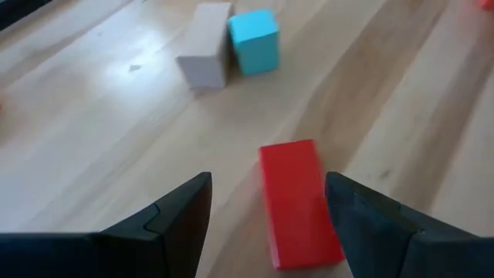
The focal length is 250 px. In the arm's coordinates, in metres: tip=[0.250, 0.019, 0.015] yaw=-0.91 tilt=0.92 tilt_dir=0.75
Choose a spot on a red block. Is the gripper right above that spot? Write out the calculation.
Red block: at (299, 202)
Spot straight below the gripper: (272, 196)
Offset right in the picture ≈ 0.013 m
Offset up in the picture ≈ -0.003 m
Picture right, in the arm's axes = (cos(yaw), sin(yaw)) = (cos(-0.91), sin(-0.91)) = (0.614, -0.790)
Picture up, in the arm's axes = (-sin(yaw), cos(yaw)) = (0.790, 0.614)
Move = offset right × picture right + offset up × picture up = 0.013 × (0.614, -0.790) + (-0.003) × (0.790, 0.614) = (0.006, -0.012) m
New position = tip + move = (0.250, 0.019) + (0.006, -0.012) = (0.256, 0.007) m
Length of the move = √(0.006² + (-0.012)²) = 0.013 m
Lined up (within 0.02 m)? 0.013 < 0.02, so yes
